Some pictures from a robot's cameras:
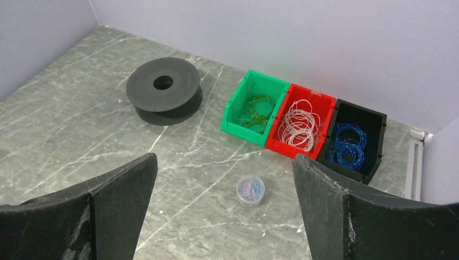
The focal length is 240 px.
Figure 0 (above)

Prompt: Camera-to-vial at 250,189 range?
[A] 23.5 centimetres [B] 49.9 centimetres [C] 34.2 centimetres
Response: [B]

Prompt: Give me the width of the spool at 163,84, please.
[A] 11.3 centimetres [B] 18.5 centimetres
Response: [B]

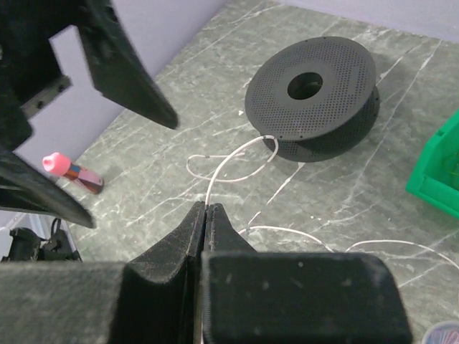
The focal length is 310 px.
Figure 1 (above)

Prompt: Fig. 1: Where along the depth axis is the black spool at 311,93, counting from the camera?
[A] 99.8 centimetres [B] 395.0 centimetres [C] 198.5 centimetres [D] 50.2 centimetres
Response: [D]

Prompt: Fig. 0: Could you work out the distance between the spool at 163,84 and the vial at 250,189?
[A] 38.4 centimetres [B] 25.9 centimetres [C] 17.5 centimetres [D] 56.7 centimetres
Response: [A]

